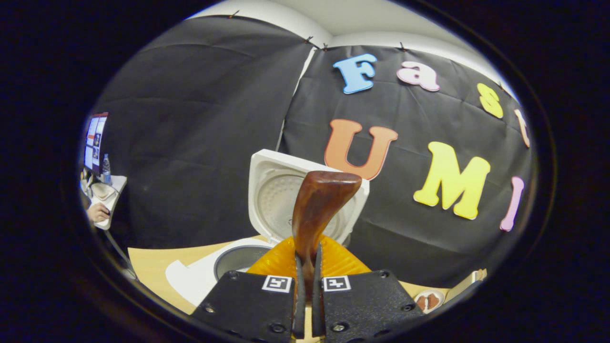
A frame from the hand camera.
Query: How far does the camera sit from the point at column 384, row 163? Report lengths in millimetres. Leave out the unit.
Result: 581
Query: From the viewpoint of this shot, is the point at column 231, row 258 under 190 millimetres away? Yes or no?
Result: No.
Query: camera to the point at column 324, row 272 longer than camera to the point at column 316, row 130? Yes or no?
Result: No.
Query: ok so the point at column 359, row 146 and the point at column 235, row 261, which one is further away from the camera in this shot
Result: point at column 359, row 146
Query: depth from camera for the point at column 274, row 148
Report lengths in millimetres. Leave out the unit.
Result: 943
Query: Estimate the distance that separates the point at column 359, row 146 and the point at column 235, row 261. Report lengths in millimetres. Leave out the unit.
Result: 686
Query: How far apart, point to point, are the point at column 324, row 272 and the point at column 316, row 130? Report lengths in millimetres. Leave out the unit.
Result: 800
